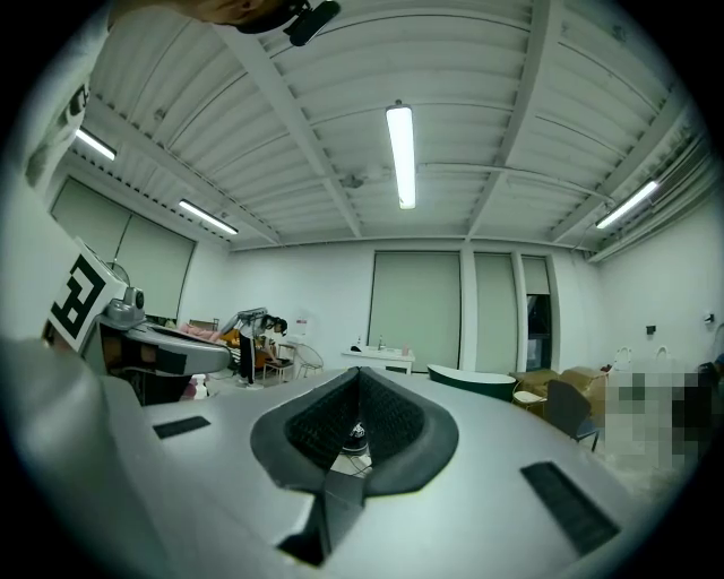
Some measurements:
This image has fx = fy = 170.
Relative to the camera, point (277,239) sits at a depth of 134 in.
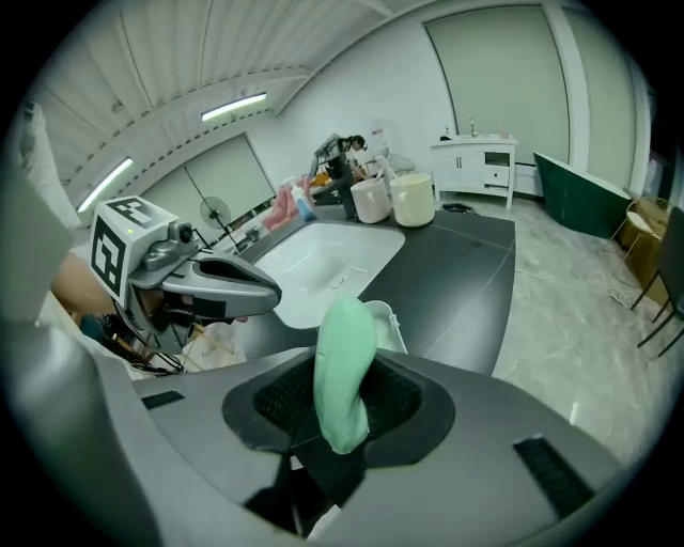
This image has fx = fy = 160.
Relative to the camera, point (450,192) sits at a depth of 77 in.
